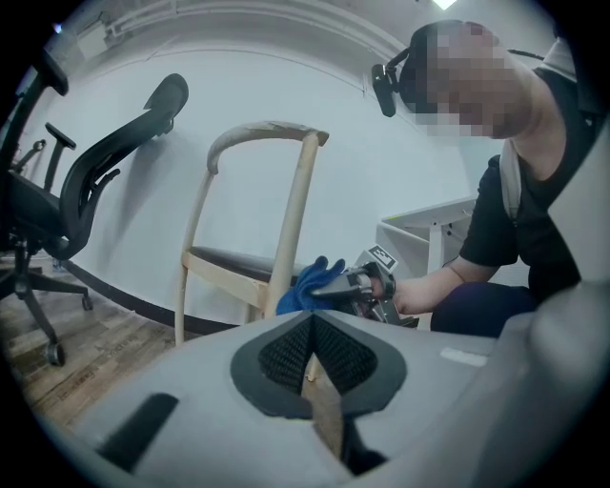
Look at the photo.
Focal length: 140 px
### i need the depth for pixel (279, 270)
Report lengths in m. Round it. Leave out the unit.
0.20

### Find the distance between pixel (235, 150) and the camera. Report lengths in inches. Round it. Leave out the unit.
25

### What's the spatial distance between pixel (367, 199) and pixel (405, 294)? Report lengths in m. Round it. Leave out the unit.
0.76

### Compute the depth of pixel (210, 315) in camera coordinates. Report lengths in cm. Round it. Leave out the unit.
55

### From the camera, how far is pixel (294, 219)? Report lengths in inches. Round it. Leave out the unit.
8

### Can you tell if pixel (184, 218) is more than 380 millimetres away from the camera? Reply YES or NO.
YES

